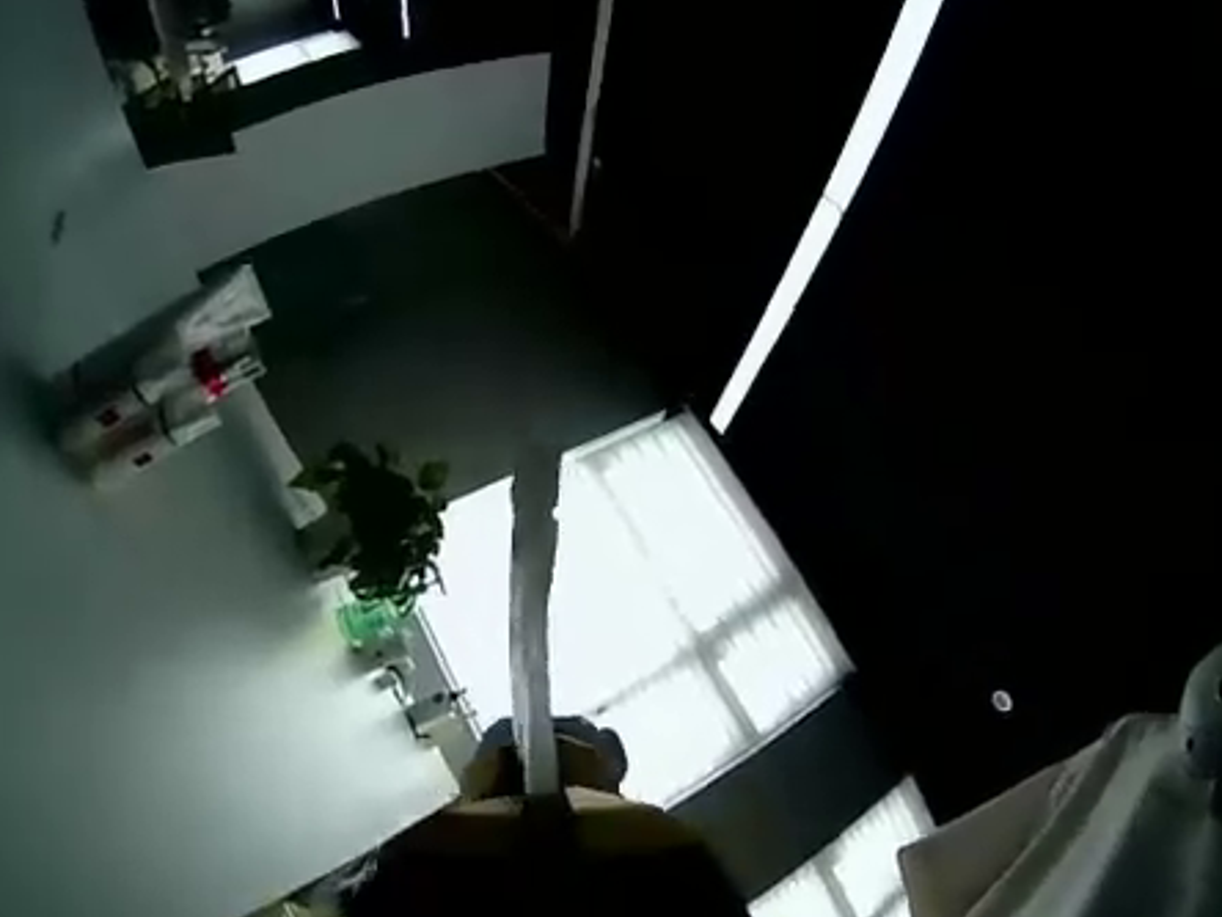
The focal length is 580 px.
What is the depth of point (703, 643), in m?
2.74
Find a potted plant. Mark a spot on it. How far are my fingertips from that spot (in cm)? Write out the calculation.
Where the fingertips would meet: pixel (530, 753), depth ≈ 12.4 cm
Potted plant: pixel (381, 530), depth ≈ 118.7 cm
Ahead = object depth - fingertip depth = 118.7 - 12.4 = 106.3 cm
Right of the fingertips ≈ -33.5 cm
Down from the fingertips ≈ -5.0 cm
Total distance = √(ahead² + right² + down²) = √(106.3² + (-33.5)² + (-5.0)²) = 111.6 cm
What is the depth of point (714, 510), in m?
3.03
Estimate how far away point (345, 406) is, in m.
2.89
